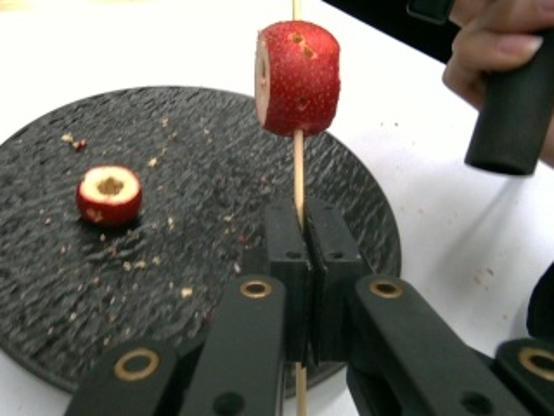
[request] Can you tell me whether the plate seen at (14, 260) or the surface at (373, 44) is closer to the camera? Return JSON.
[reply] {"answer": "plate seen at (14, 260)"}
